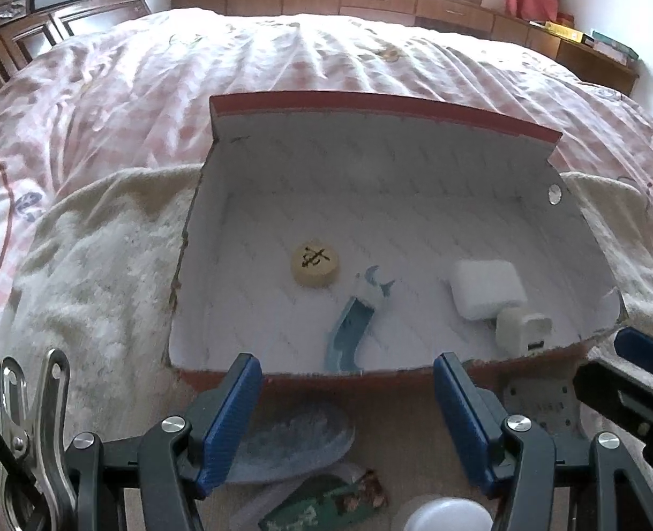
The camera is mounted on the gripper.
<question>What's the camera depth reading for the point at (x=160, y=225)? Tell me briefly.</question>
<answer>About 9.6 in from the camera.</answer>
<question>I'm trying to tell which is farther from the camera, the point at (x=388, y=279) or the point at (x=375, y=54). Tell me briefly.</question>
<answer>The point at (x=375, y=54) is more distant.</answer>
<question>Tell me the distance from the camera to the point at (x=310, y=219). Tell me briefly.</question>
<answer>Estimated at 9.7 in.</answer>
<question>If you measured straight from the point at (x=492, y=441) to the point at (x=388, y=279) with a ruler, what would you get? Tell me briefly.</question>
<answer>Estimated: 6.2 in.</answer>
